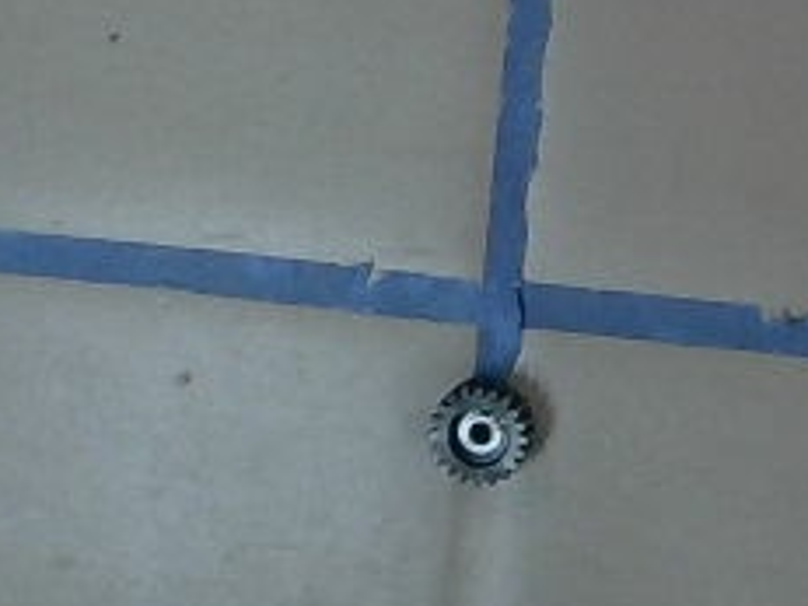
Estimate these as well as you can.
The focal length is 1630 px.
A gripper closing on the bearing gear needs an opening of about 0.023 m.
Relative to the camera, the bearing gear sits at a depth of 0.348 m.
